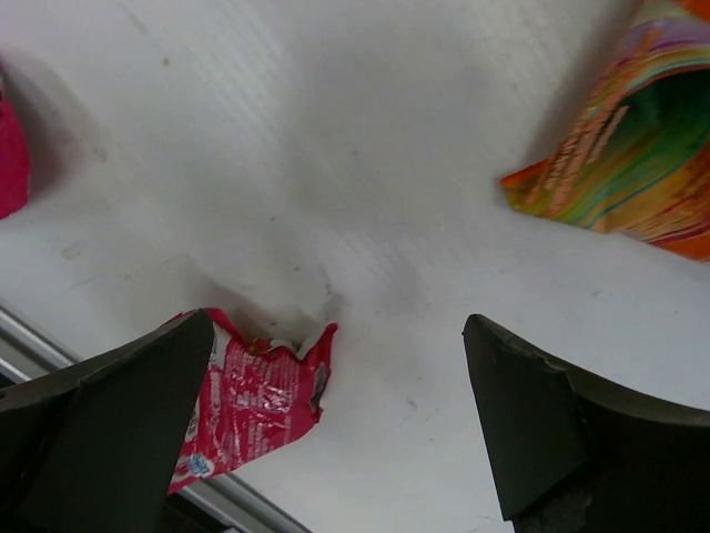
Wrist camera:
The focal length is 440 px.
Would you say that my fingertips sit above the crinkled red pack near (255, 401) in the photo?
Yes.
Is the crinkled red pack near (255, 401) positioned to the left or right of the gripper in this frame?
I'm going with left.
